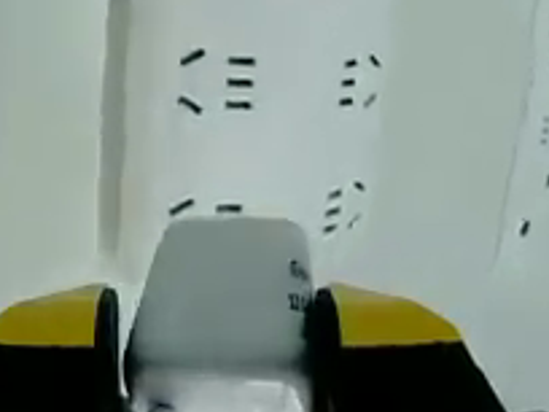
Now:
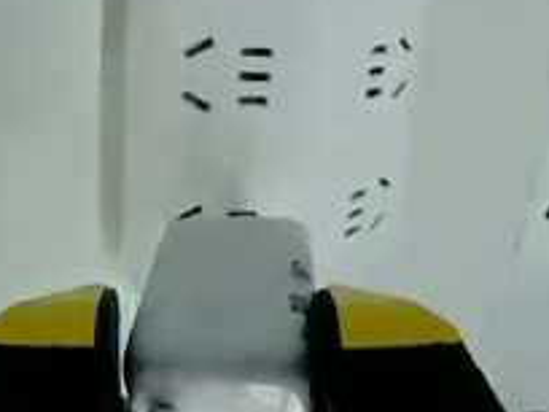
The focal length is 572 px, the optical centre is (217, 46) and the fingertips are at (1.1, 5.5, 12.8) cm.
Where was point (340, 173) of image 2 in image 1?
[317, 175]
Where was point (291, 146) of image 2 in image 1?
[273, 148]
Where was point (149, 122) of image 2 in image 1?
[148, 127]
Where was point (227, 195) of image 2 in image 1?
[215, 192]
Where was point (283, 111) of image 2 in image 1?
[265, 115]
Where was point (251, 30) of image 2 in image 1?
[237, 43]
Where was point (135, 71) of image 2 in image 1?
[135, 79]
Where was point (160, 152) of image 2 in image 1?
[157, 155]
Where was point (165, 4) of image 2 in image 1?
[163, 20]
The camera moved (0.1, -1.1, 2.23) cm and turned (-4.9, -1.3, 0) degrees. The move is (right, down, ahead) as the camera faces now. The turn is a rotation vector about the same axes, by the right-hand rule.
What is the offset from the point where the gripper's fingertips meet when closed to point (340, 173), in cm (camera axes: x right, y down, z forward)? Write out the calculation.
Match in image 1: (317, 175)
Lens distortion: small
With the camera's turn undone = (317, 175) rotated by (4.9, 1.3, 0) degrees = (329, 125)
Parallax in y = 125 − 173 = -48 px
Pixels from centre = 125 − 46 = 79 px
Depth = (focal length × move down − pixels from centre × move ahead) / parallax = (572 × (-1.1) − 79 × 2.23) / (-48) = (-629.2 − 176.17) / (-48) = -805.37 / (-48) = 16.8 cm
Right of the camera ≈ 3.7 cm
Down from the camera ≈ 3.9 cm
Offset = (right, down, depth) − fingertips = (3.7, 3.9, 16.8) − (1.1, 5.5, 12.8) = (2.6, -1.6, 4.0) cm
If I closed now, would that point be between the fingertips? no
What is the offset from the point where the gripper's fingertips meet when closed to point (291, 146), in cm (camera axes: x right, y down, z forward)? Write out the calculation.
Match in image 1: (273, 148)
Lens distortion: small
With the camera's turn undone = (273, 148) rotated by (4.9, 1.3, 0) degrees = (285, 98)
Parallax in y = 98 − 146 = -48 px
Pixels from centre = 98 − 46 = 52 px
Depth = (focal length × move down − pixels from centre × move ahead) / parallax = (572 × (-1.1) − 52 × 2.23) / (-48) = (-629.2 − 115.96) / (-48) = -745.16 / (-48) = 15.5 cm
Right of the camera = (x − centre x) × depth / focal length = (291 − 217) × 15.5 / 572 = 2.0 cm
Down from the camera = (y − centre y) × depth / focal length = (146 − 46) × 15.5 / 572 = 2.7 cm
Offset = (right, down, depth) − fingertips = (2.0, 2.7, 15.5) − (1.1, 5.5, 12.8) = (0.9, -2.8, 2.7) cm
If I closed now, would that point be between the fingertips? no
